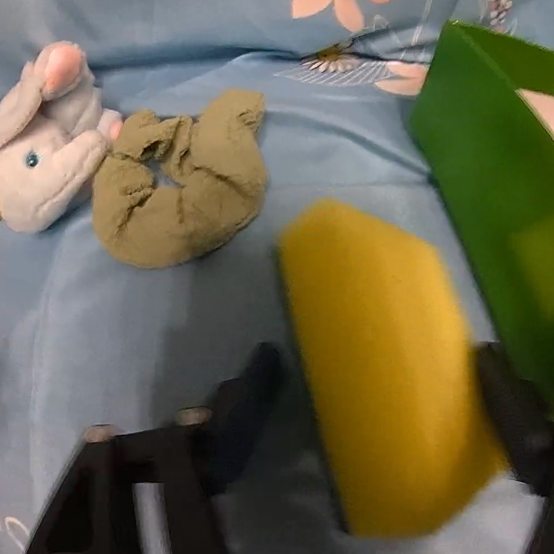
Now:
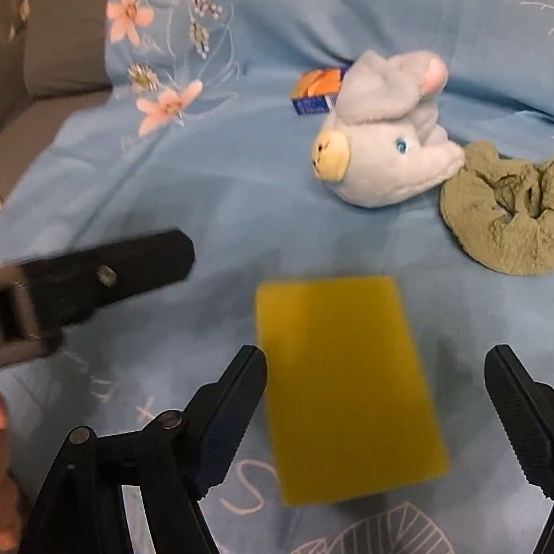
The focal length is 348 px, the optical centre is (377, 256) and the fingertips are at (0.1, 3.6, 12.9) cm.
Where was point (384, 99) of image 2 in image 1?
[9, 117]
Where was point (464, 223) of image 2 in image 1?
[102, 222]
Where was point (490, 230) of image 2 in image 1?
[115, 223]
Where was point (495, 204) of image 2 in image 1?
[142, 185]
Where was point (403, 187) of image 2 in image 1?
[43, 203]
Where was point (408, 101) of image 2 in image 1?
[24, 111]
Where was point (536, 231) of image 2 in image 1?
[174, 204]
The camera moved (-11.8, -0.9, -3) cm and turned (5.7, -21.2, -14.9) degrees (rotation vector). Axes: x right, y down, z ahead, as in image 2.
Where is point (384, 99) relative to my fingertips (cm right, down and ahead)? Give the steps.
In image 1: (9, 117)
Lens distortion: too large to triangulate
Depth by eye ~ 17.6 cm
Right of the camera ~ 0.4 cm
Down from the camera ~ -8.6 cm
Offset = (right, down, depth) - fingertips = (0.4, -8.6, 17.6) - (0.1, 3.6, 12.9) = (0.3, -12.2, 4.7) cm
Between the fingers? no
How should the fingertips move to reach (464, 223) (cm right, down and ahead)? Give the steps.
In image 1: (102, 222)
Lens distortion: too large to triangulate
Depth by eye ~ 19.5 cm
Right of the camera = (x - centre x) * depth / focal length = (464 - 377) * 19.5 / 348 = 4.9 cm
Down from the camera = (y - centre y) * depth / focal length = (223 - 256) * 19.5 / 348 = -1.8 cm
Offset = (right, down, depth) - fingertips = (4.9, -1.8, 19.5) - (0.1, 3.6, 12.9) = (4.8, -5.4, 6.6) cm
Between the fingers? no
